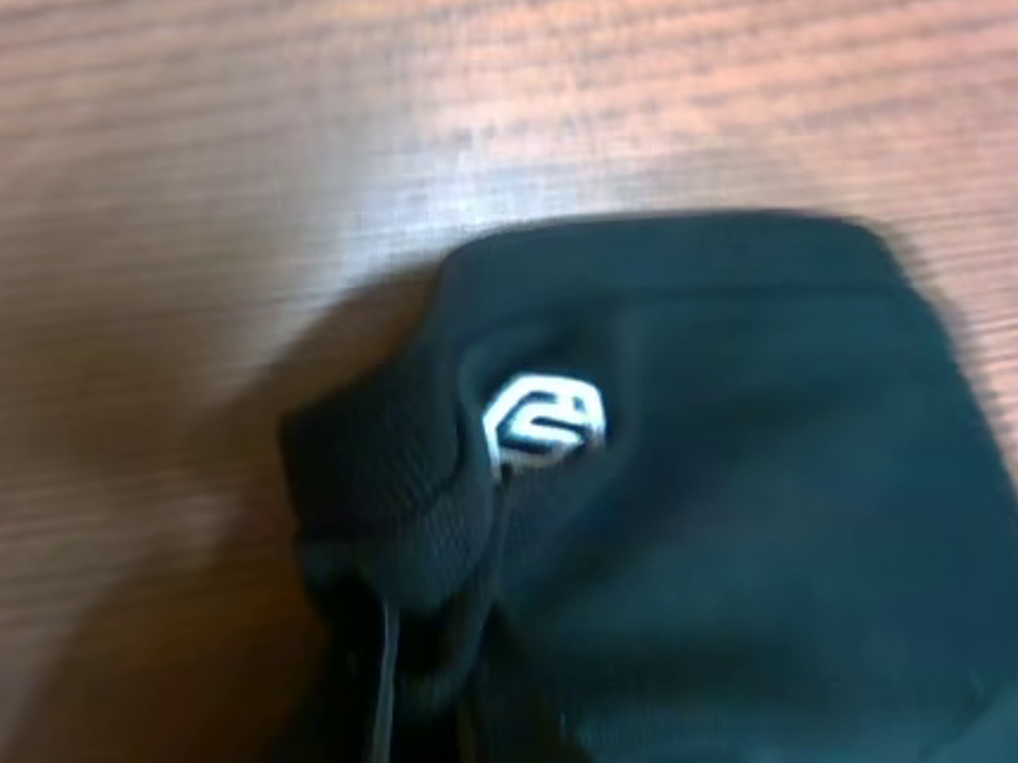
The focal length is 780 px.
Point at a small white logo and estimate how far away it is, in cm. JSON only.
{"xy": [543, 421], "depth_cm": 14.2}
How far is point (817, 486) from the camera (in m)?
0.15
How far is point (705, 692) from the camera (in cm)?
14.7
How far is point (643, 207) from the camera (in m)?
0.15
